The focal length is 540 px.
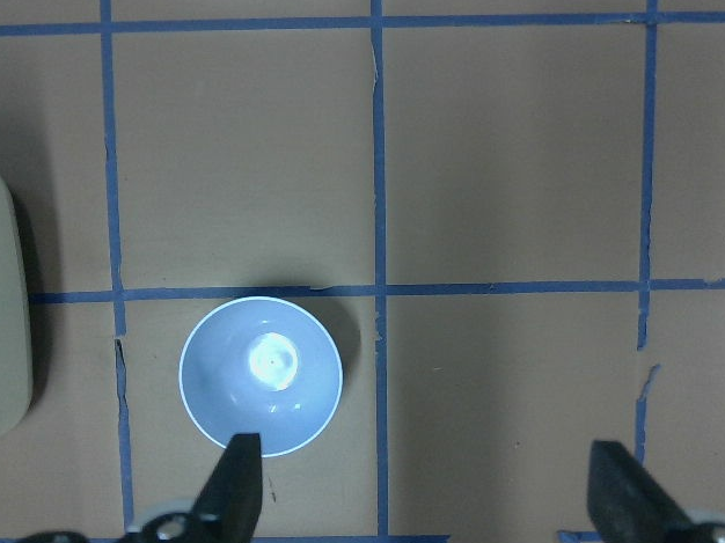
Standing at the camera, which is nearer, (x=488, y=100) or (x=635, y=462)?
(x=635, y=462)

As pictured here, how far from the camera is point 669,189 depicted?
19.03 inches

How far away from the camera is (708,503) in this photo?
50.4cm

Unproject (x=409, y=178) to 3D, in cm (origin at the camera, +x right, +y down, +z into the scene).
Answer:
(4.2, -8.4, 48.7)

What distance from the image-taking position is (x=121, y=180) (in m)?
0.491

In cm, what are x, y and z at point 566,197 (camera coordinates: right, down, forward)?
(18.5, -6.7, 48.6)

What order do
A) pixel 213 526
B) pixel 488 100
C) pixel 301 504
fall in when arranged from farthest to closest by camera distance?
pixel 301 504 > pixel 488 100 > pixel 213 526

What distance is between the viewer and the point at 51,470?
51.3 centimetres

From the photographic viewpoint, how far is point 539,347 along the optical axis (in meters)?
0.496

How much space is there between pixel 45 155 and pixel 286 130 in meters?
0.222

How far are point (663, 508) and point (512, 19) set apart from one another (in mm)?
460

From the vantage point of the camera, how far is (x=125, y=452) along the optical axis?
1.677 feet

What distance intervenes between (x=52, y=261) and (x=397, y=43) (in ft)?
1.223

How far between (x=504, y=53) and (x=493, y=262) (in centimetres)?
18.5

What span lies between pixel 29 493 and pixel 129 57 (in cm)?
42.4

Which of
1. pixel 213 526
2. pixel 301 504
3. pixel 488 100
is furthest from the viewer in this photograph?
pixel 301 504

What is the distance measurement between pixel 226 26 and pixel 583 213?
361mm

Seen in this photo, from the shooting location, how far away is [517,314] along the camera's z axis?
0.494 m

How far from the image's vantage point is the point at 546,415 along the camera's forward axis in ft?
1.642

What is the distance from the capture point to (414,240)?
491 mm

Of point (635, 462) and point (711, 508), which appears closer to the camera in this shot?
point (635, 462)

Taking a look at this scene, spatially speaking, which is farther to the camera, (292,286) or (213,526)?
(292,286)

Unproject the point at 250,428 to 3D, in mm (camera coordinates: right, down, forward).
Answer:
(-100, 141, 479)
